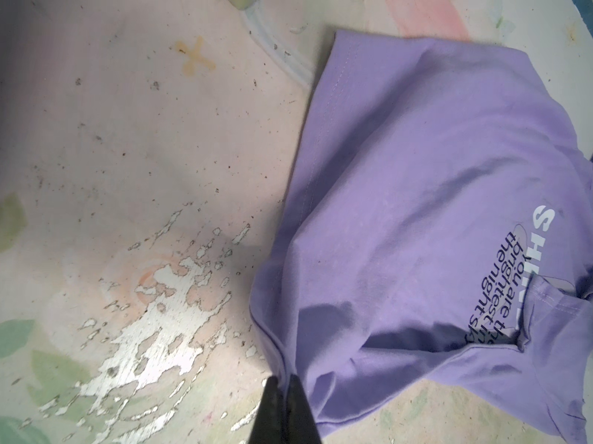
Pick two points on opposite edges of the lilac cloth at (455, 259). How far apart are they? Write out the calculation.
Physical size ≈ 31.4 cm
Edges: (418, 379), (522, 52)
Size in the image = sqrt((522 - 418)^2 + (379 - 52)^2) = 343 px
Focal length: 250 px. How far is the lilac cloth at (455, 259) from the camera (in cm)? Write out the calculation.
Depth = focal length * physical size / size in the image = 250 * 31.4 / 343 = 22.9 cm
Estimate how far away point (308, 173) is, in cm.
18.2
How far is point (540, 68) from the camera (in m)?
0.299
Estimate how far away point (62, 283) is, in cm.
13.5
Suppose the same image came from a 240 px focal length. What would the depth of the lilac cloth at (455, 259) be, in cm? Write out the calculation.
Depth = focal length * physical size / size in the image = 240 * 31.4 / 343 = 22.0 cm
